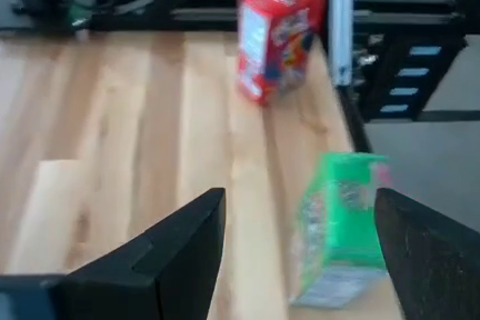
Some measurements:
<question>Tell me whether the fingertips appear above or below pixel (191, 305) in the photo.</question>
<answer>above</answer>
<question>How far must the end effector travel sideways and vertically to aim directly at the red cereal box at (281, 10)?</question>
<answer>left 0.2 centimeters and up 5.7 centimeters</answer>
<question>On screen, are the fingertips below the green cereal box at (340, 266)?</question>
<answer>no</answer>
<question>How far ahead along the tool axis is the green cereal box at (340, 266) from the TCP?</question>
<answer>about 7.7 centimeters</answer>
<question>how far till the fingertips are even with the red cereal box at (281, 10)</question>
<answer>about 25.9 centimeters</answer>
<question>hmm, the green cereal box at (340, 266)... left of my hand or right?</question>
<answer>right</answer>
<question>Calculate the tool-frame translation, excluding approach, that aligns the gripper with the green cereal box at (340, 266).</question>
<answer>right 3.0 centimeters and down 8.4 centimeters</answer>
